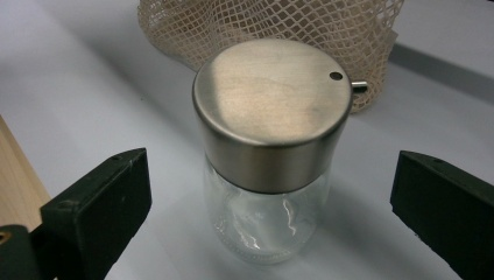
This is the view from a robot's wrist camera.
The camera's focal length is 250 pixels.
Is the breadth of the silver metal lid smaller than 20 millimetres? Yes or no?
no
